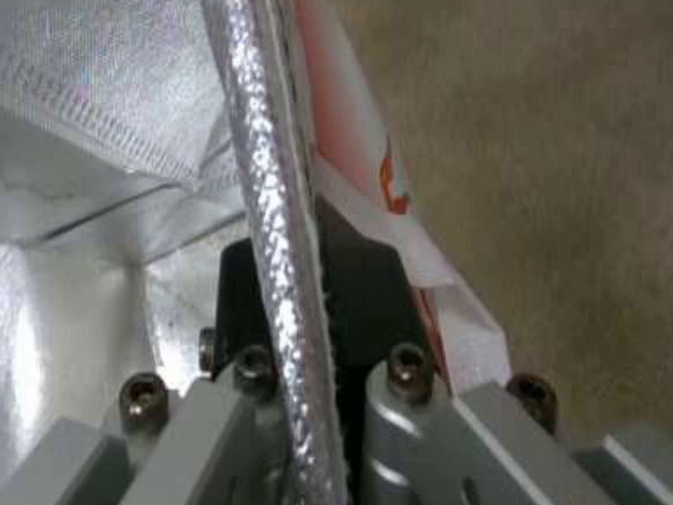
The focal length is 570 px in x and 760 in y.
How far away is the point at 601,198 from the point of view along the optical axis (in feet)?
2.290

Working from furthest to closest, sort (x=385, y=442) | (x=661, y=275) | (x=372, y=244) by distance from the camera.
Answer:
(x=661, y=275) → (x=372, y=244) → (x=385, y=442)

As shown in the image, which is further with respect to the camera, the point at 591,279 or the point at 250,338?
the point at 591,279

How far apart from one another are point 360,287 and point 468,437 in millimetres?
40

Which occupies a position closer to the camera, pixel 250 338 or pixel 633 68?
pixel 250 338

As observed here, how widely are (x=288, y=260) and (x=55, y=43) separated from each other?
3.92 inches

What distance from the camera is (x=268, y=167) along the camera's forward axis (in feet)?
0.310

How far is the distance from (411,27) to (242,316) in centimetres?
85.4

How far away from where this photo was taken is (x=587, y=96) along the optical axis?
783 millimetres

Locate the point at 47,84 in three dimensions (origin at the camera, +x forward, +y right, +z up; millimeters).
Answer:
(153, -84, 37)

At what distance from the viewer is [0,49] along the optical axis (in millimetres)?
140

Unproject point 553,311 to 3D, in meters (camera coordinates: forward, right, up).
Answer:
(0.630, 0.221, -0.045)

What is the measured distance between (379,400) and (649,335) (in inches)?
23.45

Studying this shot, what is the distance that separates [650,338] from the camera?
609 millimetres

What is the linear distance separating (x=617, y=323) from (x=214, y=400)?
613mm

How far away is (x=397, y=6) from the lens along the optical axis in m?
0.938

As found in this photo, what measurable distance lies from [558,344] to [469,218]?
0.148 metres

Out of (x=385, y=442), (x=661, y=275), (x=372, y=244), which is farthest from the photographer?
(x=661, y=275)

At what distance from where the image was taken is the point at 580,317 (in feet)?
2.054

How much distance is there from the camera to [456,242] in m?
0.678

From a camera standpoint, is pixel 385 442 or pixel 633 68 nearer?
pixel 385 442

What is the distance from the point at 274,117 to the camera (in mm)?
95

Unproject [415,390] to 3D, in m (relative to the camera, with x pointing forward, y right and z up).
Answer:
(0.096, 0.012, -0.017)
